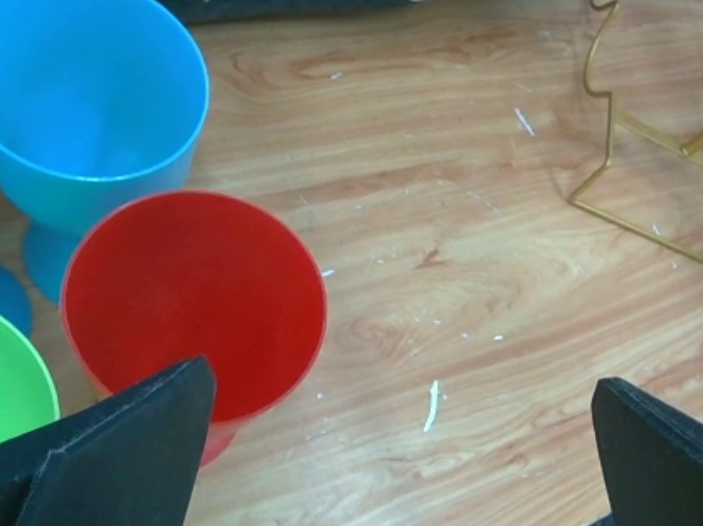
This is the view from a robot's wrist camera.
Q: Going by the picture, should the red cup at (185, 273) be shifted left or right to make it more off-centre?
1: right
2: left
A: 2: left
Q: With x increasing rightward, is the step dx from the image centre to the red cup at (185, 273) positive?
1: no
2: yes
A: 1: no
